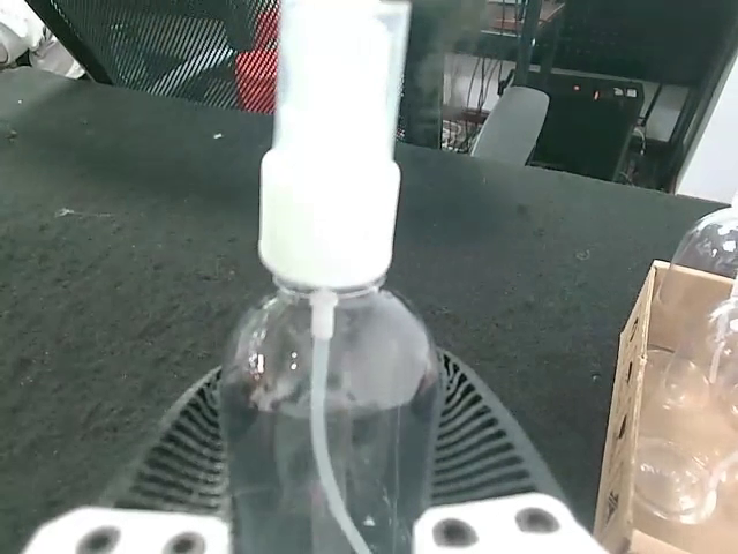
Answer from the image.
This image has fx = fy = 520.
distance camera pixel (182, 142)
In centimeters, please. Somewhere near 49.4 centimeters.
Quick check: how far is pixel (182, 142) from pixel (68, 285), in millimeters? Close to 205 millimeters.
